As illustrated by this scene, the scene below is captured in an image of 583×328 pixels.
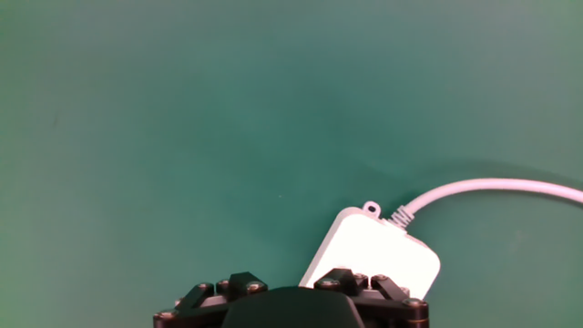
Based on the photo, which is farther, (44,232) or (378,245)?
(44,232)

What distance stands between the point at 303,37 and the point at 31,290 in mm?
269

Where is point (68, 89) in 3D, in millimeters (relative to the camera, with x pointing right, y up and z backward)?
(-158, 56, -288)

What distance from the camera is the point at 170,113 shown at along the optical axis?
0.290 m

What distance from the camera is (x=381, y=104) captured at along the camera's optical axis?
0.291m

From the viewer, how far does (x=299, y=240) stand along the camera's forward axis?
299 mm

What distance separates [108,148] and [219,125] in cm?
8.0

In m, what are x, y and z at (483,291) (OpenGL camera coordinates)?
(0.139, -0.089, -0.305)

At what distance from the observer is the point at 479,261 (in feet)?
0.992

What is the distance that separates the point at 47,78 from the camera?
11.30 inches

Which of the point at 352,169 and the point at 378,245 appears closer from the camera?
the point at 378,245

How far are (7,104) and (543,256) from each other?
399 millimetres

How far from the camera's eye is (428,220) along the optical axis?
0.299 m

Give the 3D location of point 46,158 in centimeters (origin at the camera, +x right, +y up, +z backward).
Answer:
(-17.6, 0.8, -29.2)

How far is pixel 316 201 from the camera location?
0.974 feet

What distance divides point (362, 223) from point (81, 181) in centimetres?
19.9

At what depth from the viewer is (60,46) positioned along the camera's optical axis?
0.935 feet

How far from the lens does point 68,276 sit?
30.0 centimetres

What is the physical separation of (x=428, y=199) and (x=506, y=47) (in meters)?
0.120

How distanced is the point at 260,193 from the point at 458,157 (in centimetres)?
14.4
